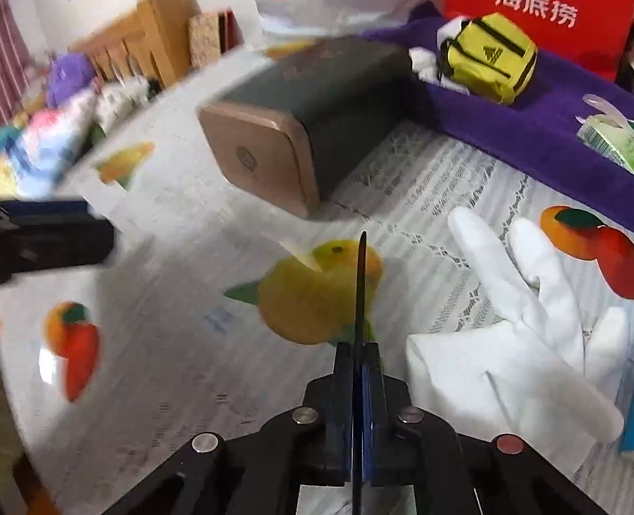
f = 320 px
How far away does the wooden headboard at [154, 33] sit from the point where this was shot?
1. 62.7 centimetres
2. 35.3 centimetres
1
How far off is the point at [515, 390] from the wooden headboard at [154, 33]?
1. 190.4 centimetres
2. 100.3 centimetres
2
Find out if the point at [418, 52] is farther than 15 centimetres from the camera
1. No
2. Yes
2
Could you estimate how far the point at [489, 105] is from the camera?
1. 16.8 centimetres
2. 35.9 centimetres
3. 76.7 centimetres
1
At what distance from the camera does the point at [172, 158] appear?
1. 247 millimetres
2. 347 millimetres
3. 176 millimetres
1
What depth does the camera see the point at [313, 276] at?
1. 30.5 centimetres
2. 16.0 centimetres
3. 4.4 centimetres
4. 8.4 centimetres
2
